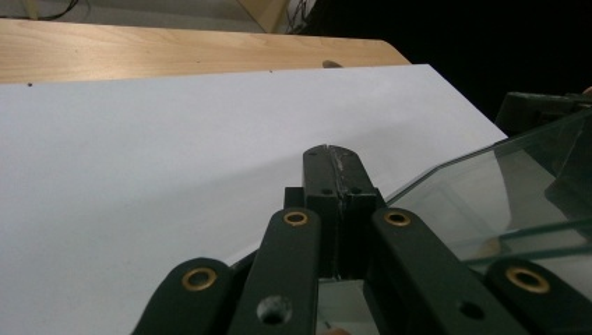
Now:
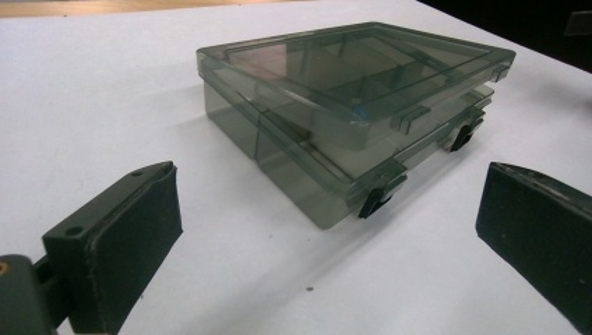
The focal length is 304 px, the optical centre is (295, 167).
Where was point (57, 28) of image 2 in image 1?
[16, 116]
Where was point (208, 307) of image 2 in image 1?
out of view
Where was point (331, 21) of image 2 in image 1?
[369, 110]
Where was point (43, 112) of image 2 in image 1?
out of view
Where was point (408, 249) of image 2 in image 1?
out of view
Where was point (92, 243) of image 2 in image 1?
on the gripper
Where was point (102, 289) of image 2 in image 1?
on the gripper
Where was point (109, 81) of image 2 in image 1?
[97, 263]
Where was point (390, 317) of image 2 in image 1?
out of view
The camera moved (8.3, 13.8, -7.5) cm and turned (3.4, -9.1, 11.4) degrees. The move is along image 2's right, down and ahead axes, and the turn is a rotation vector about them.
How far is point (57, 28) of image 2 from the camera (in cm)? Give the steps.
Match in image 1: (16, 116)
Lens distortion: small
Corrected for the turn = (16, 116) rotated by (-3.4, 9.1, -11.4) degrees = (92, 184)
Shift in y = 184 − 28 = 156 px
Pixels from centre = 184 − 167 = 17 px
Depth = (focal length × move down − pixels from centre × move ahead) ÷ shift = (304 × 13.8 − 17 × (-7.5)) ÷ 156 = (4195.2 − (-127.5)) ÷ 156 = 4322.7 ÷ 156 = 27.7 cm
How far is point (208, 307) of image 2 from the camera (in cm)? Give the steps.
Match in image 1: out of view, so can't triangulate
Depth ≈ 13.1 cm
